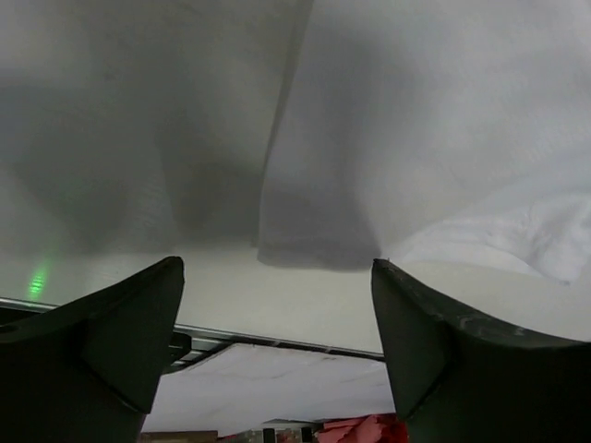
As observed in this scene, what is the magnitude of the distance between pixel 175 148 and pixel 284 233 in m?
0.059

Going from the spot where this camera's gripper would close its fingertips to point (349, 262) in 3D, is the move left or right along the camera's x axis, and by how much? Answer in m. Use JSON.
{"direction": "right", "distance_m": 0.035}

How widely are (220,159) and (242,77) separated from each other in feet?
0.096

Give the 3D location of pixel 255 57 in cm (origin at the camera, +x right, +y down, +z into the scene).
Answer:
(-0.8, -4.0, 8.5)

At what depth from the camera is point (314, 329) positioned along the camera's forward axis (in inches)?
10.07

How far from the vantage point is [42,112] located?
9.3 centimetres

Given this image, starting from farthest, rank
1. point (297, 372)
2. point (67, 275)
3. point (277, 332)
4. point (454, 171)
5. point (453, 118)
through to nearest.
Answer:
point (297, 372)
point (277, 332)
point (67, 275)
point (454, 171)
point (453, 118)

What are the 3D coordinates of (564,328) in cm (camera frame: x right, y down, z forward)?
(24.4, 9.1, 31.6)

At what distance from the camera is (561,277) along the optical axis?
0.213 meters

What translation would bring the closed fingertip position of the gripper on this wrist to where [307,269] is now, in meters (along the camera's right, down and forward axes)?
(0.014, 0.005, 0.029)

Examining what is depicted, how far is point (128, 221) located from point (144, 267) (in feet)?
0.115

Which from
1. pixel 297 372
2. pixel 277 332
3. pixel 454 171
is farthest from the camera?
pixel 297 372

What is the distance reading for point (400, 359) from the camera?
0.111 meters

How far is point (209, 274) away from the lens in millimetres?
174

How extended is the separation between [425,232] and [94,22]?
0.453ft

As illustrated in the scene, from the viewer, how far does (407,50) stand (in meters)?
0.087

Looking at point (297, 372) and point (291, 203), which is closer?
point (291, 203)

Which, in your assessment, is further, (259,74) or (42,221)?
(42,221)

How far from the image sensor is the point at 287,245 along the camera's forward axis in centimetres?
15.8

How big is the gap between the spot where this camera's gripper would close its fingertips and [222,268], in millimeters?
33

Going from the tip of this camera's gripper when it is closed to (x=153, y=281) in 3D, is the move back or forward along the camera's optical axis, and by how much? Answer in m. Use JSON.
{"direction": "back", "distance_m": 0.029}

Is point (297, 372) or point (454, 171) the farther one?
point (297, 372)

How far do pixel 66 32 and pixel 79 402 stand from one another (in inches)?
3.17

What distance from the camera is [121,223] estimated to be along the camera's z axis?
135mm

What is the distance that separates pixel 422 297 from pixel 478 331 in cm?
2.5

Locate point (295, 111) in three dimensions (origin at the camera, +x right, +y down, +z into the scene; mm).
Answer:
(2, -31, 99)

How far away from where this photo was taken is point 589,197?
14.7 centimetres
